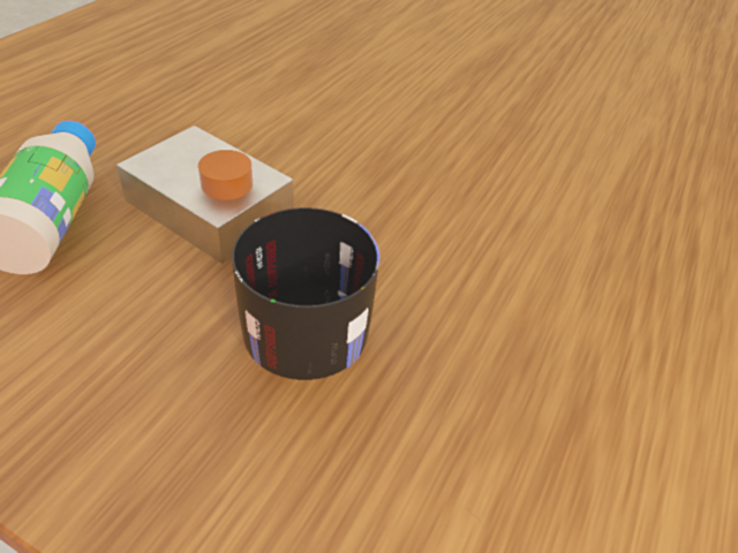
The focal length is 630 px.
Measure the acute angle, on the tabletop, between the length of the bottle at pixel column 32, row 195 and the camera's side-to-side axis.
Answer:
Around 89 degrees
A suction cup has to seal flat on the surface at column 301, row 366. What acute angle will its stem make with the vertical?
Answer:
Around 87 degrees
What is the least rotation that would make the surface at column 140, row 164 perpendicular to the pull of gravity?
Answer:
Around 0 degrees
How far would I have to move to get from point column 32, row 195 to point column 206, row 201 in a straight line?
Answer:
Around 0.10 metres
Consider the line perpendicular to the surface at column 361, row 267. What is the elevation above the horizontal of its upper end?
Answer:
Around 1 degree
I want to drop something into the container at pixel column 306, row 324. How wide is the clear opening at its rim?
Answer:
Around 0.08 metres
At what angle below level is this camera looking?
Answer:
Around 44 degrees
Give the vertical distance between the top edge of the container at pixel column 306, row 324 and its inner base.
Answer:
Around 0.06 metres
